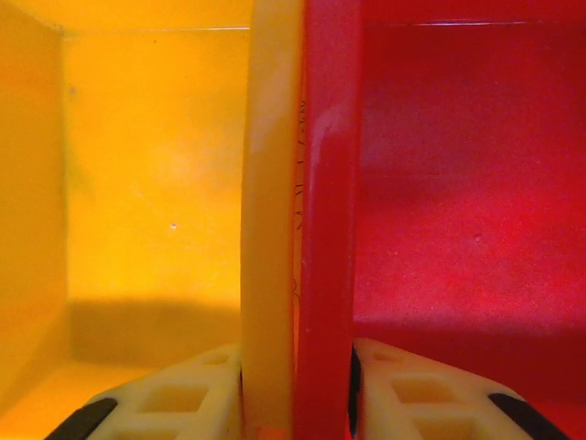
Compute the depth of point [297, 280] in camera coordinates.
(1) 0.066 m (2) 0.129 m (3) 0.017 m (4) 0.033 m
1

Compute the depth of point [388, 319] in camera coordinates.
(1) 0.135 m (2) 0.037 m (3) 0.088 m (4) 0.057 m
1

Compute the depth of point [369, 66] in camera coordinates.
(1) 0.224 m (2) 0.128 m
2

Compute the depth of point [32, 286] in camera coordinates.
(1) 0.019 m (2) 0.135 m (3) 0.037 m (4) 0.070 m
2

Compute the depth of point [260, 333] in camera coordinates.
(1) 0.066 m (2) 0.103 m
1

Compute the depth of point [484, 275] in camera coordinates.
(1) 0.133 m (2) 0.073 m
1

